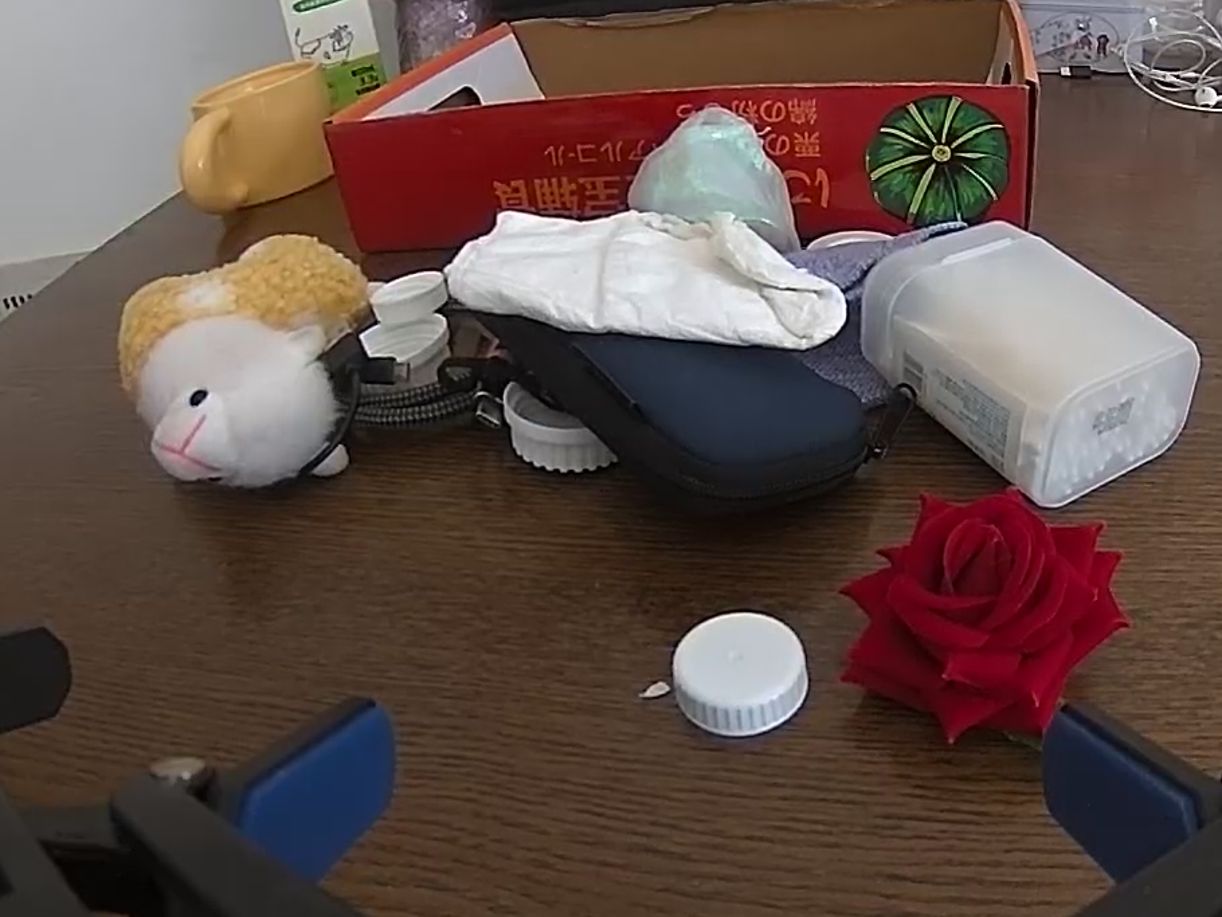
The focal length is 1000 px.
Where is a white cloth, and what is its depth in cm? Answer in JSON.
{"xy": [655, 277], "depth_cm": 28.0}
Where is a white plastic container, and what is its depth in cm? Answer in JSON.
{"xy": [1044, 368], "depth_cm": 24.6}
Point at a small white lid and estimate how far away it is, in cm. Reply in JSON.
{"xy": [737, 665], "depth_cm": 21.6}
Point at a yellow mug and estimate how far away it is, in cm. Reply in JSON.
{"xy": [253, 144], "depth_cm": 56.0}
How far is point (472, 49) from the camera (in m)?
0.558
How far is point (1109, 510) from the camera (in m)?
0.258
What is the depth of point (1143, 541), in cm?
24.6
